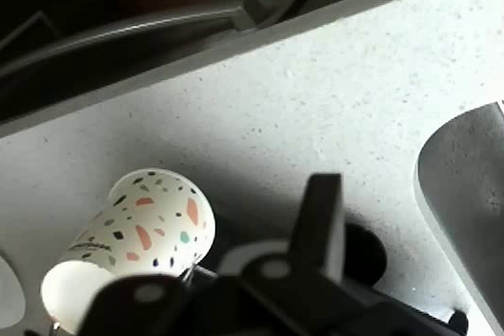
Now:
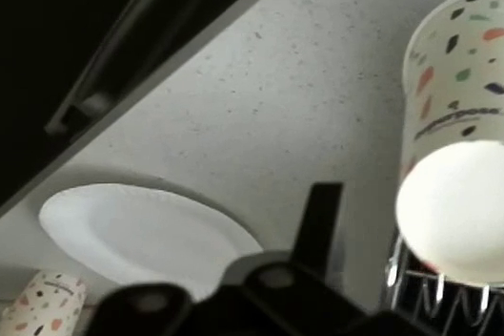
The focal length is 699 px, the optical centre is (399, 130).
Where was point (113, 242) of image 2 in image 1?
out of view
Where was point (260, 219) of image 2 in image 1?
[21, 260]
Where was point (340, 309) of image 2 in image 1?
on the gripper
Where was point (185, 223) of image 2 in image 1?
out of view
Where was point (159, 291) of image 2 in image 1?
on the gripper
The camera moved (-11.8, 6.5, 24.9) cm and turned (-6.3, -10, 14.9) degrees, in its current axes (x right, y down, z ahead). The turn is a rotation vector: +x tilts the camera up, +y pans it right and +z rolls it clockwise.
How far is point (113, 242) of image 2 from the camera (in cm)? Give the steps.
In image 1: out of view, so can't triangulate
Estimated depth ≈ 71.4 cm
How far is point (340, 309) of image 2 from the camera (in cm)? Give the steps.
In image 1: it moves with the camera, so can't triangulate
Estimated depth ≈ 10.4 cm
